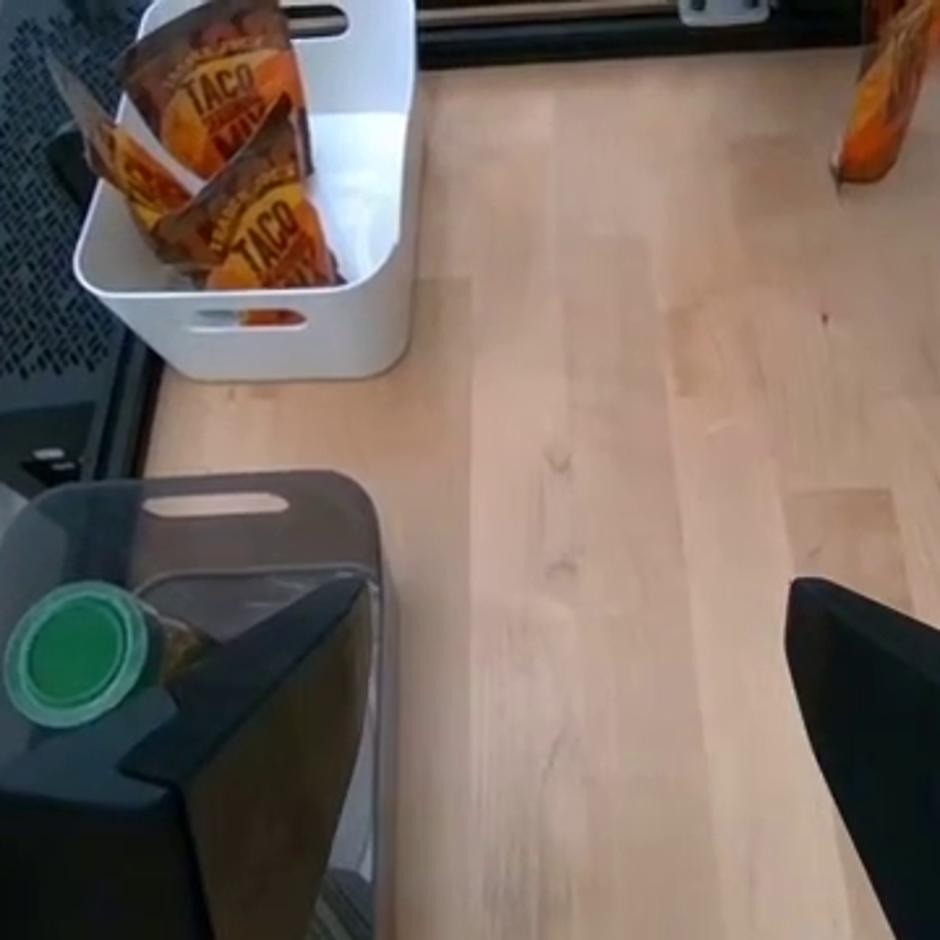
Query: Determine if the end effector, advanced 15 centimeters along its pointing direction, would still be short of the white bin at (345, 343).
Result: yes
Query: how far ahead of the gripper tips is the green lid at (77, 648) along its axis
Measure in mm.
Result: 124 millimeters.
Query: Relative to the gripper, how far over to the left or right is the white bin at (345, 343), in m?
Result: For the white bin at (345, 343): 0.084 meters left.
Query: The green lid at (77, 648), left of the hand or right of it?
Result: Confirmed: left.
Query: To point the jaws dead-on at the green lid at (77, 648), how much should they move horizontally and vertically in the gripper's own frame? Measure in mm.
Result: Go 140 millimeters left and 80 millimeters down.
